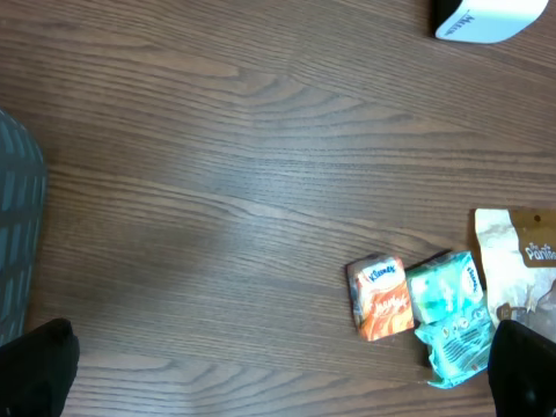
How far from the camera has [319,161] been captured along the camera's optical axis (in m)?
0.379

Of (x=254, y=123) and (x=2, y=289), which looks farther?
(x=254, y=123)

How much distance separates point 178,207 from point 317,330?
0.186 meters

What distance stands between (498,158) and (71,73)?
1.466 feet

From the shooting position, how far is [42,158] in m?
0.302

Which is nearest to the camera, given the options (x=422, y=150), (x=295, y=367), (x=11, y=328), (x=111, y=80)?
(x=11, y=328)

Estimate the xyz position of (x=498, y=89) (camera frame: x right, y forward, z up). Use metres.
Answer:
(0.247, 0.426, 0.133)

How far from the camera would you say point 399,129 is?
0.399 metres

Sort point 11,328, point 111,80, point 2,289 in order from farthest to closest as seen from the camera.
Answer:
1. point 111,80
2. point 11,328
3. point 2,289

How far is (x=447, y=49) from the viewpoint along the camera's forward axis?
1.344 feet

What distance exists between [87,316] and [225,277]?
12.9cm

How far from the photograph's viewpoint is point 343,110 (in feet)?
1.259

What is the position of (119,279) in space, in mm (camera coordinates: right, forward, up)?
(-145, 339, -65)

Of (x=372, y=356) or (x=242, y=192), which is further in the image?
(x=372, y=356)

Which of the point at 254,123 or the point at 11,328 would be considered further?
the point at 254,123

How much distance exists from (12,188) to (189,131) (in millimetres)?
160

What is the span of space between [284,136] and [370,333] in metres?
0.210

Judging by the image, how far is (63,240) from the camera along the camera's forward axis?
12.85 inches

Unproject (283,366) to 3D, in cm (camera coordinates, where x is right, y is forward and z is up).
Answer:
(0.5, 37.7, -15.9)

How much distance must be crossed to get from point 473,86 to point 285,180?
0.238m

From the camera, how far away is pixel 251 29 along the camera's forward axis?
0.360 m

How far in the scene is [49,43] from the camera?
319 millimetres

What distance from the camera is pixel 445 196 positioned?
41.3 cm
